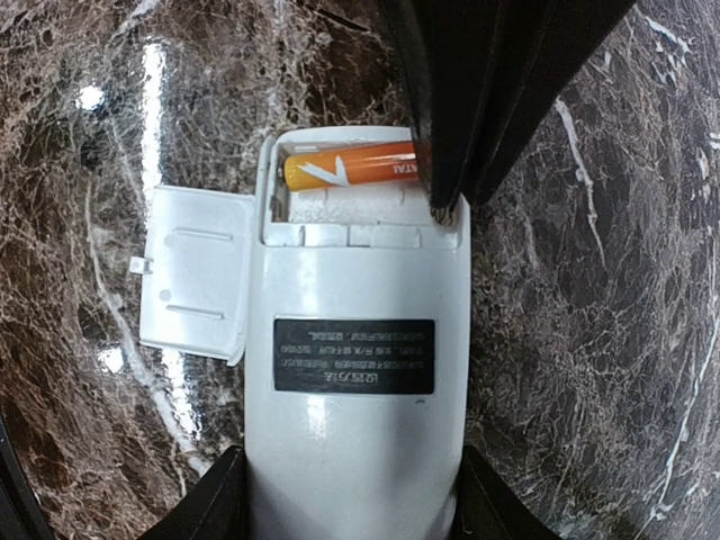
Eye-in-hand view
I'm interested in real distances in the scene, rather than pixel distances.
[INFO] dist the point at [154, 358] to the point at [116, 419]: 0.030 m.
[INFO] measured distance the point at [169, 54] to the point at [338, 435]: 0.120 m.
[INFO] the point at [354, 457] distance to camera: 0.082 m.
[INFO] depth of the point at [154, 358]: 0.109 m.
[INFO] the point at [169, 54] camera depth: 0.100 m.
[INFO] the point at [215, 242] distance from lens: 0.106 m.
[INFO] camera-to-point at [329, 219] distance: 0.096 m.
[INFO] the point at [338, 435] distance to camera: 0.084 m.
